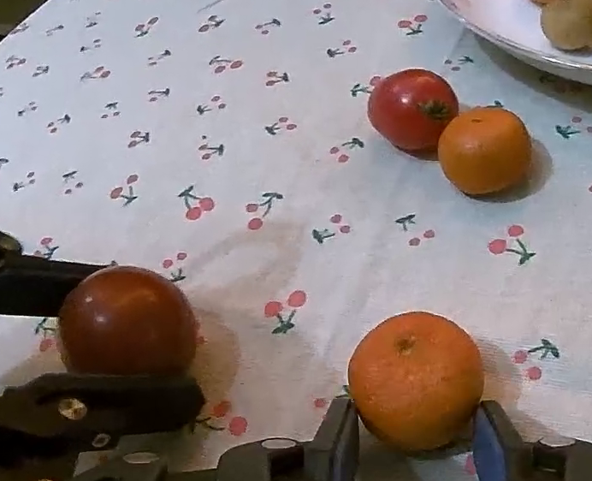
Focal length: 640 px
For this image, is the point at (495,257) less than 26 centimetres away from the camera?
Yes.
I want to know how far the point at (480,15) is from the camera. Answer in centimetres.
25.6 centimetres.
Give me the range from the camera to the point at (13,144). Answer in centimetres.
31.2 centimetres.
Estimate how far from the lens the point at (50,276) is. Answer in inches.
7.3 inches.
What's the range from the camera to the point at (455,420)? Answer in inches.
5.4 inches.
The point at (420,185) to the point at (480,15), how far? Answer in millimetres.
90 millimetres.
